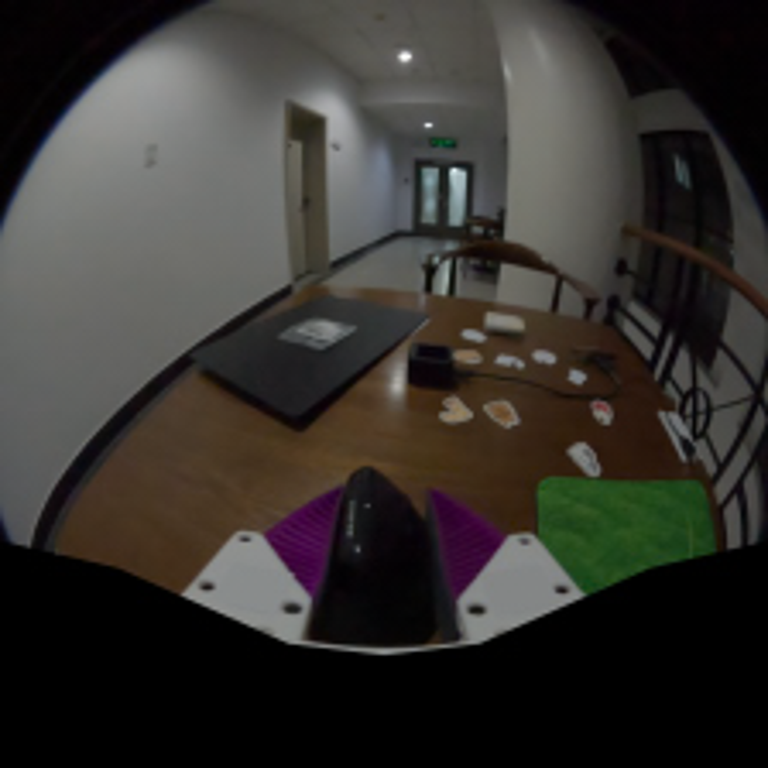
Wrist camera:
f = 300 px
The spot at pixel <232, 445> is 0.0 cm above the table.
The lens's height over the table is 19.1 cm.
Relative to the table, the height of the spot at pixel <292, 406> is 1.6 cm.
